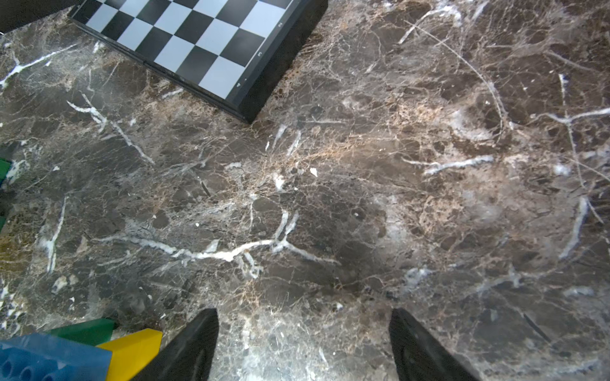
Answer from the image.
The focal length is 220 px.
[request] After spinning the image a half circle, would the black-and-grey checkered board at pixel (200,37) lie left or right of centre?
[reply] right
[request] Suppose a fan blew on the black-and-grey checkered board at pixel (200,37) from the side that faces away from the centre of the picture. Which way would it get pushed, left or right?
[reply] right
